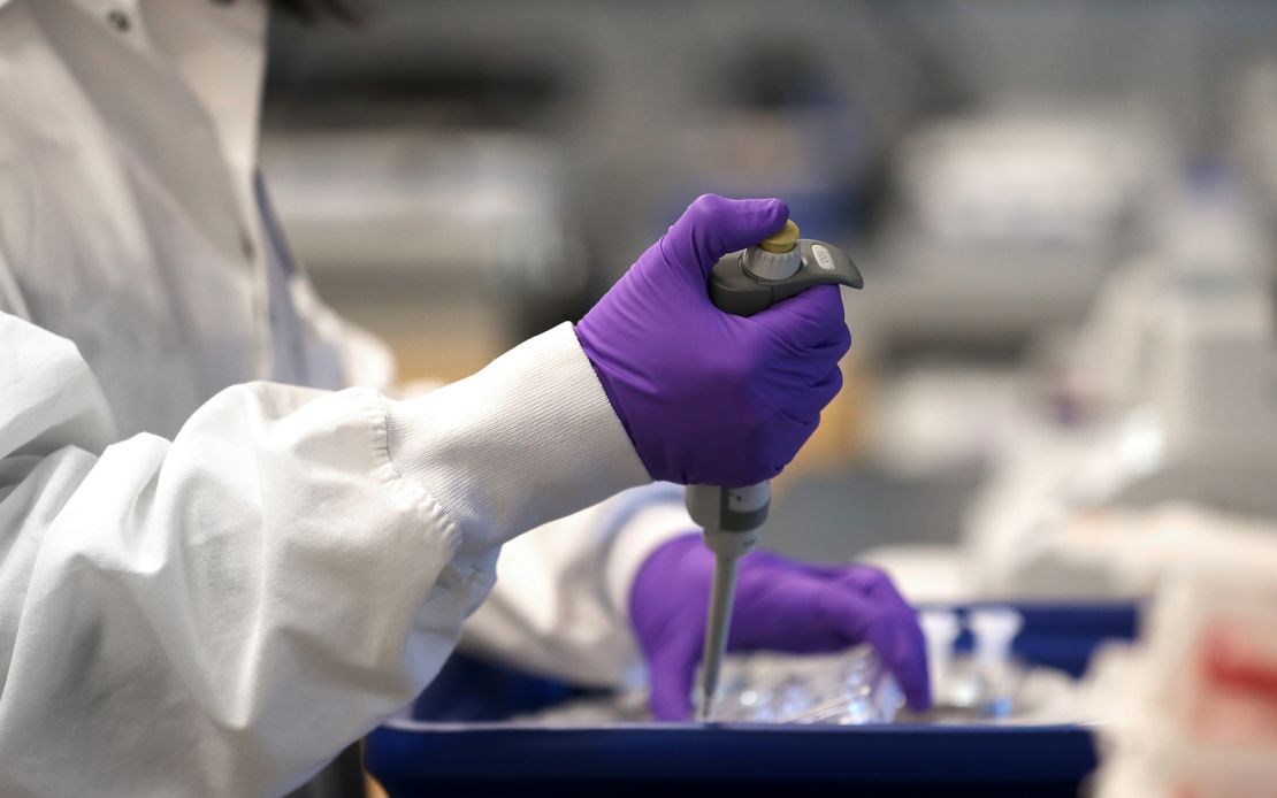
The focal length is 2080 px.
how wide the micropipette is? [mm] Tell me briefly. Approximately 38 millimetres.
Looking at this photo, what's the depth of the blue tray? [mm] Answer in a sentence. The depth is 1064 millimetres.
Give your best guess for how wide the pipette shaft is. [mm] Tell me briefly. Around 12 millimetres, I'd say.
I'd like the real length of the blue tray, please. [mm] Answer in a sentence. I'd put the blue tray at 373 millimetres.
